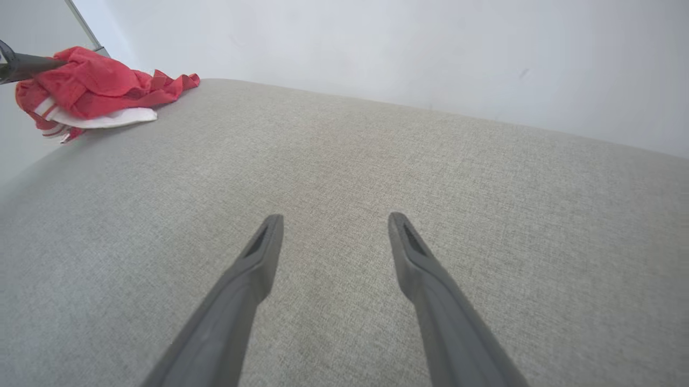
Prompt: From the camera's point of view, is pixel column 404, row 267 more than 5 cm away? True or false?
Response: True

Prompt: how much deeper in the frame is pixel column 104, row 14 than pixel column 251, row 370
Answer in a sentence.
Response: Relative to the camera, pixel column 104, row 14 is deeper than pixel column 251, row 370 by 66.8 cm.

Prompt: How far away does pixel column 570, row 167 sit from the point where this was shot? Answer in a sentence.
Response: The camera sees pixel column 570, row 167 at a depth of 20.1 cm.

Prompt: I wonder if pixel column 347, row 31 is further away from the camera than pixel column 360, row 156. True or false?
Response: True

